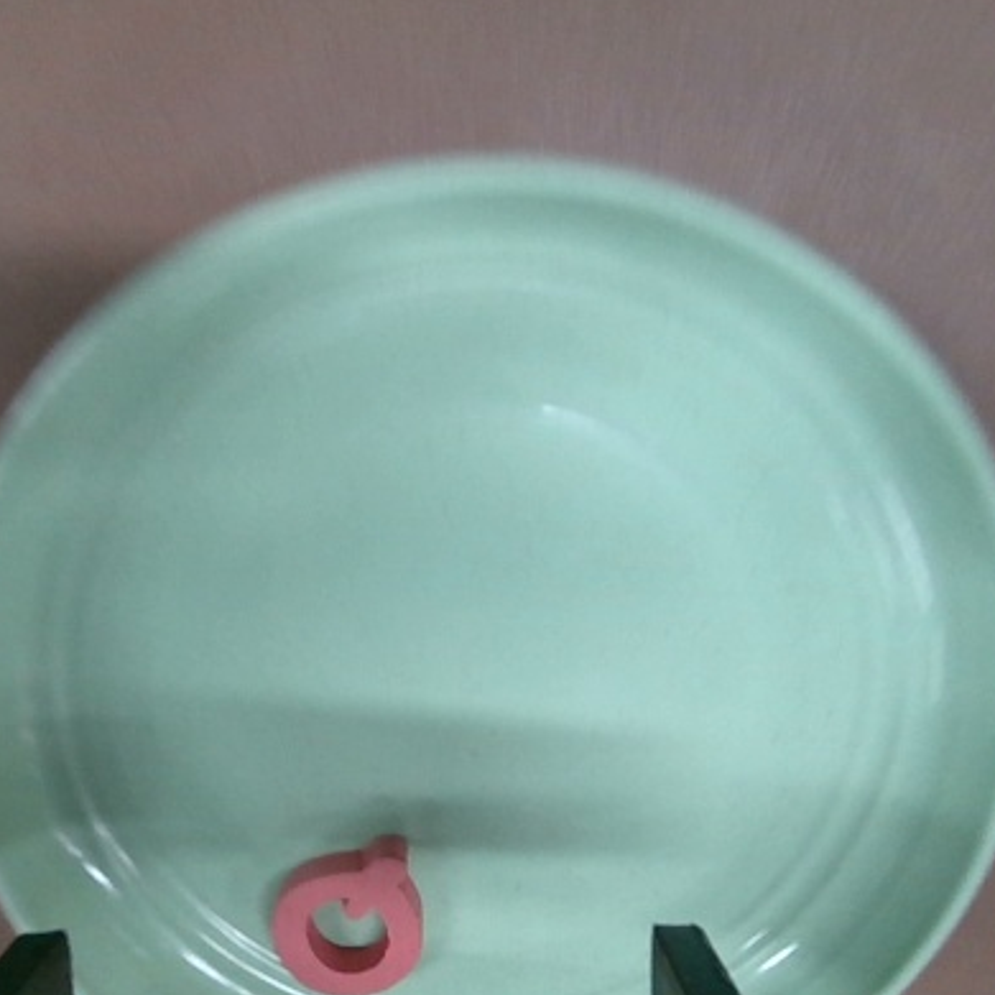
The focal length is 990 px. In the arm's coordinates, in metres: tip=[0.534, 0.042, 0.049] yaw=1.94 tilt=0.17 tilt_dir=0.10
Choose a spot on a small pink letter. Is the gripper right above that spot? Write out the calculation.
Small pink letter: pixel (350, 917)
Going straight down, the gripper lands at: (383, 808)
Error right in the image ≈ -0.007 m
Error up in the image ≈ -0.021 m
Image right, in the arm's axes = (cos(yaw), sin(yaw)) = (cos(1.94), sin(1.94)) = (-0.361, 0.933)
Image up, in the arm's axes = (-sin(yaw), cos(yaw)) = (-0.933, -0.361)
Move = error right × image right + error up × image up = -0.007 × (-0.361, 0.933) + (-0.021) × (-0.933, -0.361) = (0.022, 0.001) m
Target = tip + move = (0.534, 0.042) + (0.022, 0.001) = (0.556, 0.043) m
Distance to move = √(0.022² + 0.001²) = 0.022 m
Lined up (within 0.02 m)? 0.022 ≥ 0.02, so no
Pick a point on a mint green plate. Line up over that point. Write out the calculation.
Mint green plate: pixel (623, 376)
Going straight down, the gripper lands at: (383, 808)
Error right in the image ≈ 0.046 m
Error up in the image ≈ 0.089 m
Image right, in the arm's axes = (cos(yaw), sin(yaw)) = (cos(1.94), sin(1.94)) = (-0.361, 0.933)
Image up, in the arm's axes = (-sin(yaw), cos(yaw)) = (-0.933, -0.361)
Move = error right × image right + error up × image up = 0.046 × (-0.361, 0.933) + 0.089 × (-0.933, -0.361) = (-0.100, 0.011) m
Target = tip + move = (0.534, 0.042) + (-0.100, 0.011) = (0.434, 0.053) m
Distance to move = √((-0.100)² + 0.011²) = 0.101 m
Lined up before moving (within 0.02 m)? 0.101 ≥ 0.02, so no
